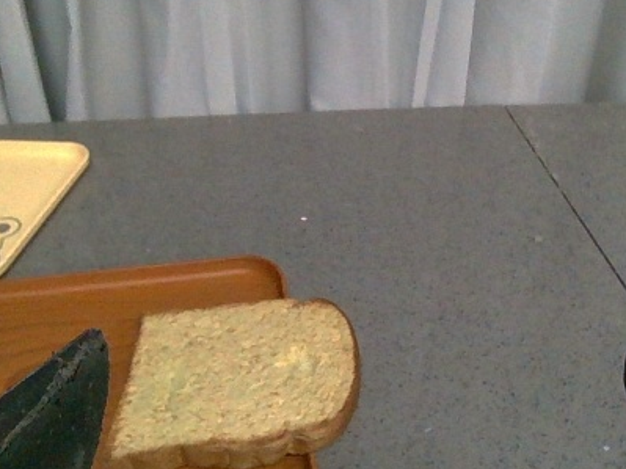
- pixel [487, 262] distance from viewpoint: 49.7 cm
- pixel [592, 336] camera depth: 43.1 cm
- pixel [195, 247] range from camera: 51.9 cm
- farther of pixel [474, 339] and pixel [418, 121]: Pixel [418, 121]
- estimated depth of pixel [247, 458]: 34.2 cm
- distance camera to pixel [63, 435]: 8.5 cm
